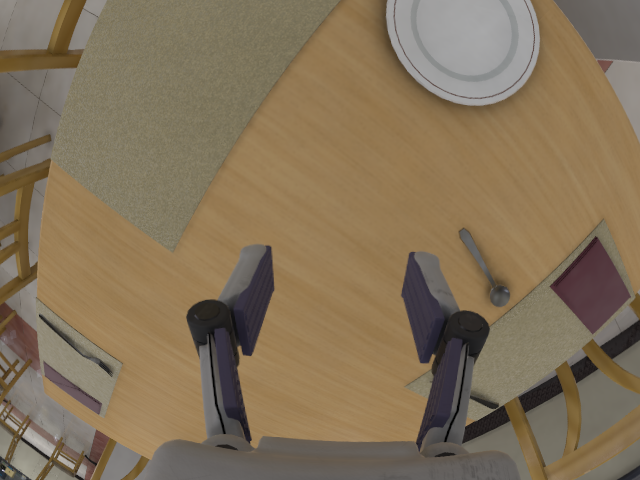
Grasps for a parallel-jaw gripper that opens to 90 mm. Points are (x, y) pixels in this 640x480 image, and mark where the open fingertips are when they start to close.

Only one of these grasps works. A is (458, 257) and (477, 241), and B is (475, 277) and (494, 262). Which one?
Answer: B

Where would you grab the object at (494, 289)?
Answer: [[476, 280], [498, 267]]

